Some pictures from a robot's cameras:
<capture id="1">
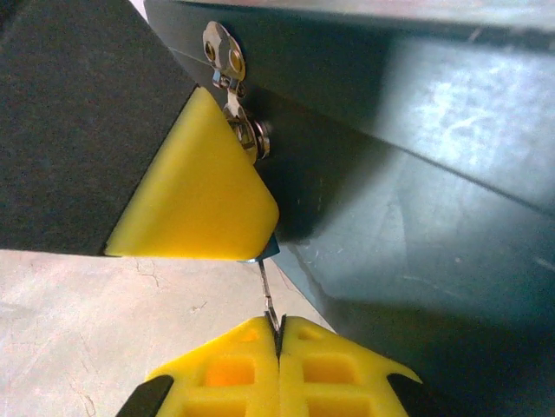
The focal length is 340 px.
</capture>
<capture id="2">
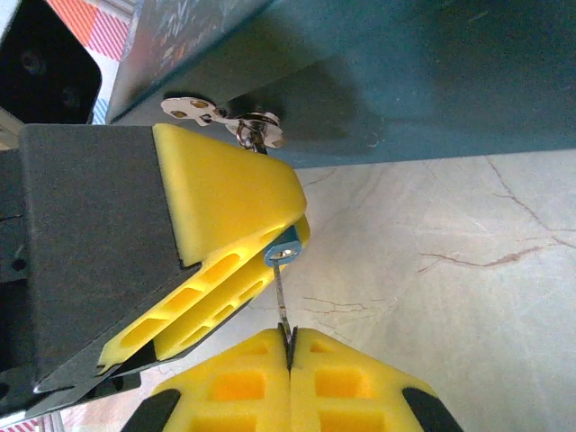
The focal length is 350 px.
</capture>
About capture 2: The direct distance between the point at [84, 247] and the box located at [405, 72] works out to 72 mm.
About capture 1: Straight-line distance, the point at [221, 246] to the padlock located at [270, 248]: 22 mm.
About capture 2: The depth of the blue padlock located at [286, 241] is 100 mm.
